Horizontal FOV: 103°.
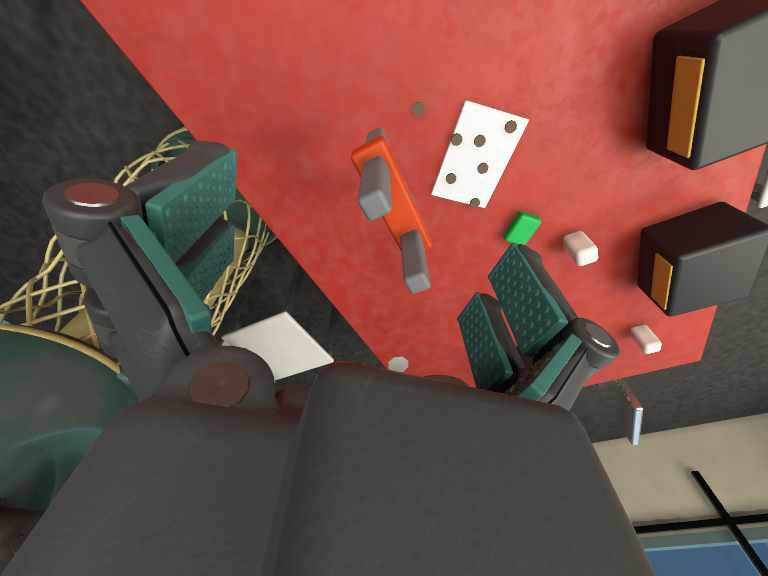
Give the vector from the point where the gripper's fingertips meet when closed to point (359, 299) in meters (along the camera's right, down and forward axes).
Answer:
(-0.070, 0.052, 0.819)

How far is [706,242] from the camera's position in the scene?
0.680 metres

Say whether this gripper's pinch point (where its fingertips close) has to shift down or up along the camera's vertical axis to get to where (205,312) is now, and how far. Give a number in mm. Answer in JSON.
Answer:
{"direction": "down", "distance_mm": 21}

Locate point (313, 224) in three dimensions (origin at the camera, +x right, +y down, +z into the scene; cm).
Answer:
(-18.0, -16.2, 78.3)

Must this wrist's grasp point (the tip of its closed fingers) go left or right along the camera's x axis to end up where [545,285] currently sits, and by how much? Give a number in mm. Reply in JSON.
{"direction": "right", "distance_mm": 65}

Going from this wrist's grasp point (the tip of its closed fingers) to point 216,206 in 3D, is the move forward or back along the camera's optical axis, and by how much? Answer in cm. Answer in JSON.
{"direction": "back", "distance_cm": 3.1}

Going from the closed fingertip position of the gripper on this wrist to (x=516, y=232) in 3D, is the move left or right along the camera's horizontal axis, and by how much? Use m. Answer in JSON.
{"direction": "right", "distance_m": 0.338}

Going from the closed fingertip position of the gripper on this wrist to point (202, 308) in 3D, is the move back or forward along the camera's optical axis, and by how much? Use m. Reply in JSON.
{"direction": "back", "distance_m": 0.078}

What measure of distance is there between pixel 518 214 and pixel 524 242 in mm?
78

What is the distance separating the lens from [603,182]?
712 millimetres

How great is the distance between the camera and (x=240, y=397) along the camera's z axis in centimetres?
4.6

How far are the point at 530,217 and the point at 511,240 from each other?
70 millimetres

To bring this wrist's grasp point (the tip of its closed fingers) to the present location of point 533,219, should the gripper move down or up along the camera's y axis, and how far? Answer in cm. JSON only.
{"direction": "up", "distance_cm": 15.0}

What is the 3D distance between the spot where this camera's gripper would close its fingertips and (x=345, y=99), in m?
0.591

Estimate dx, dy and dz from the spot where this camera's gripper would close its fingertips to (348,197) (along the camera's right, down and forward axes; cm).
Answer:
(-7.9, -20.1, 60.0)

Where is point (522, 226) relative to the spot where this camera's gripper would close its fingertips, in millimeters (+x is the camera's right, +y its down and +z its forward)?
(348, -135, 619)

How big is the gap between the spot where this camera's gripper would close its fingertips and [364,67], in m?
0.587

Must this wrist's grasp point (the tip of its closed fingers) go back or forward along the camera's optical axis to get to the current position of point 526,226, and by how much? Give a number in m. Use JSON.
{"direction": "forward", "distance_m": 0.619}

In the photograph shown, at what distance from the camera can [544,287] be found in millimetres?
110

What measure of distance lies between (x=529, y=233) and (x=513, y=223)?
0.049 m
